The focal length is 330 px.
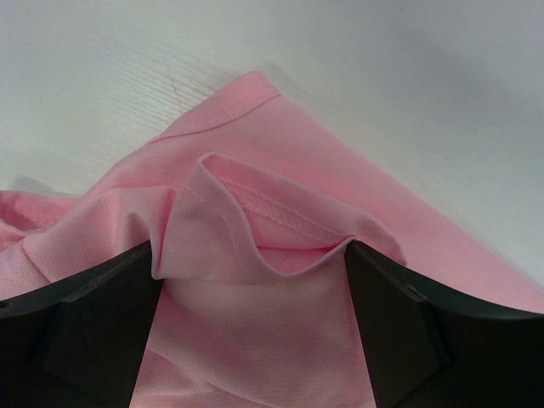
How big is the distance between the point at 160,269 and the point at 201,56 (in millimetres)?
96

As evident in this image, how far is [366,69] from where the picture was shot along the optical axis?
0.513ft

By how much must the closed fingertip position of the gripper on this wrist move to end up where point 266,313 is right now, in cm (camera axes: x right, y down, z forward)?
(0.4, 2.9, -0.4)

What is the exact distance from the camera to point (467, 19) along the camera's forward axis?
158mm

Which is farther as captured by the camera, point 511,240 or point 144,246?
point 511,240

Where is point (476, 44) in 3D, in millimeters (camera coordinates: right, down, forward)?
(101, -80, 159)

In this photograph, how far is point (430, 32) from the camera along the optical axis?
15.7 cm

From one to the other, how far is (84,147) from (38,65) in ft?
0.130

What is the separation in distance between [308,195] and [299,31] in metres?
0.077

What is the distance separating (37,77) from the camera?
0.145 m

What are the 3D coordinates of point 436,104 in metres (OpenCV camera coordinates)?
(0.082, -0.051, 0.160)

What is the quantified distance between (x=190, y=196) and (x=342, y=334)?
0.092m

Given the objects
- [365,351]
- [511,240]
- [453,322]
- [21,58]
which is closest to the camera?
[453,322]

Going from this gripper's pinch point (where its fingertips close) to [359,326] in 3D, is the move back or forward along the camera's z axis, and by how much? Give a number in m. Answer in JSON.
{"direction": "back", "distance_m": 0.021}

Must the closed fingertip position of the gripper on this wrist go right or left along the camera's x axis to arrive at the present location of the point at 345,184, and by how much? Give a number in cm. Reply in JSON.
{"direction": "right", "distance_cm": 4.1}

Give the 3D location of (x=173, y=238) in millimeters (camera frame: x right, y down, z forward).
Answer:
(-37, 11, 131)

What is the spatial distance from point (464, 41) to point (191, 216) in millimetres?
153

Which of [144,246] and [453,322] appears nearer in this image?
[453,322]

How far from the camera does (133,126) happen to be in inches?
5.90

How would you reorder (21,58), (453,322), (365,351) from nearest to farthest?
(453,322), (365,351), (21,58)

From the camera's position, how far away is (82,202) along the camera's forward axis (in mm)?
140

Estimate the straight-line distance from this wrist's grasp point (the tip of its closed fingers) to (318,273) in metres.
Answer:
0.030

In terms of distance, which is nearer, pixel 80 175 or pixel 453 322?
pixel 453 322

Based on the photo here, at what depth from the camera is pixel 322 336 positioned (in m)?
0.151

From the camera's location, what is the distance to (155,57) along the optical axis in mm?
148

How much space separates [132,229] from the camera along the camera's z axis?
0.434ft

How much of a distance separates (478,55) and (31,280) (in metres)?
0.227
